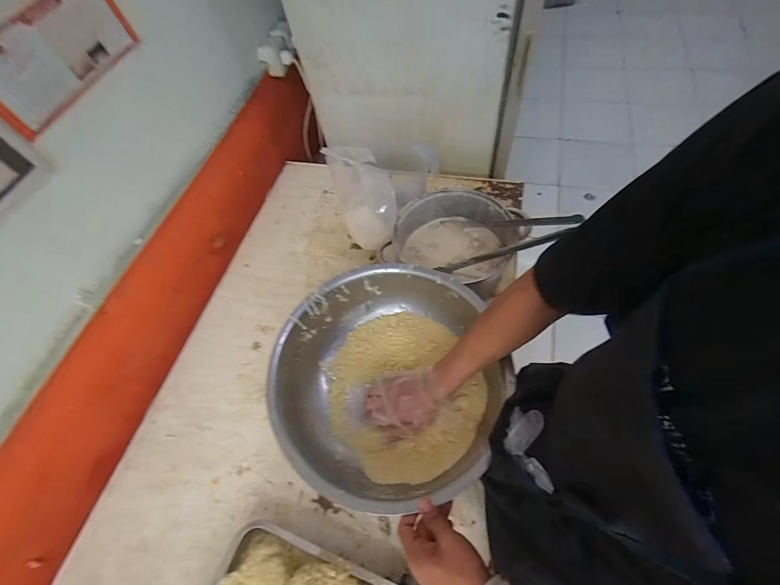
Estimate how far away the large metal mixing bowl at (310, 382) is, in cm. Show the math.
Edge pixels: (389, 264), (389, 516)
True size ≈ 43.5 cm
Apparent size = 516 − 264 = 252 px
Focal length ≈ 350 px
Depth = focal length × true size / apparent size = 350 × 43.5 / 252 = 60.4 cm
